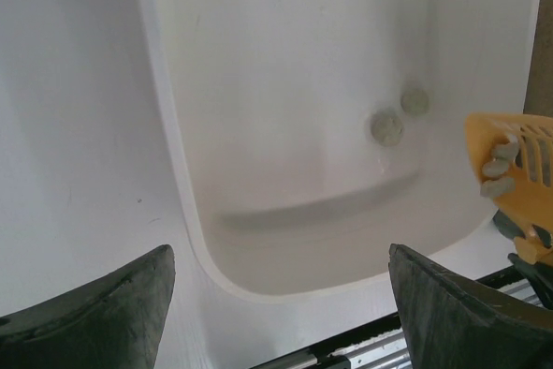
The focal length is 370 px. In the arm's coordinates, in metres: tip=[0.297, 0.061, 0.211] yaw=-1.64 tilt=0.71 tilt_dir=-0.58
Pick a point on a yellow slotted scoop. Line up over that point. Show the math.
Yellow slotted scoop: pixel (546, 200)
Where the gripper would land: (198, 175)
Offset right in the picture ≈ 0.218 m
Offset up in the picture ≈ -0.009 m
Picture right, in the arm's axes = (cos(yaw), sin(yaw)) = (cos(-1.64), sin(-1.64)) = (-0.069, -0.998)
Picture up, in the arm's axes = (-sin(yaw), cos(yaw)) = (0.998, -0.069)
Move = offset right × picture right + offset up × picture up = 0.218 × (-0.069, -0.998) + (-0.009) × (0.998, -0.069) = (-0.024, -0.217) m
Target = tip + move = (0.297, 0.061) + (-0.024, -0.217) = (0.273, -0.156) m
Distance to move = √((-0.024)² + (-0.217)²) = 0.218 m
Lined up before moving (within 0.02 m)? 0.218 ≥ 0.02, so no
